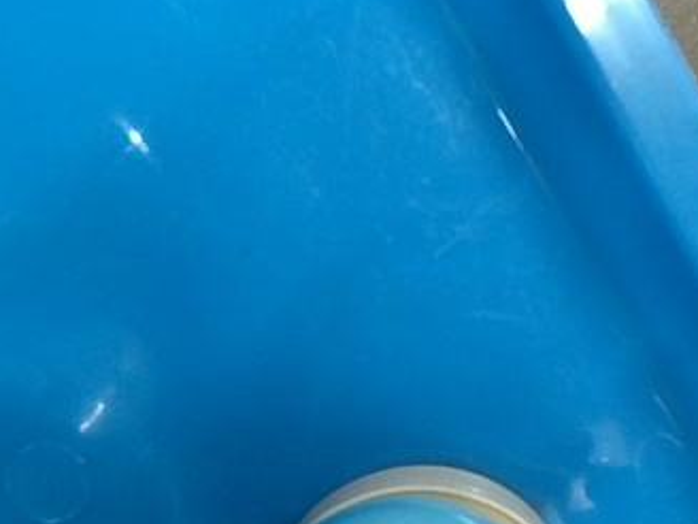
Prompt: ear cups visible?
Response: No

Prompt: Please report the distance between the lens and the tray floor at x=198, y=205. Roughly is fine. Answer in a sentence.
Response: The tray floor at x=198, y=205 sits about 16 centimetres away.

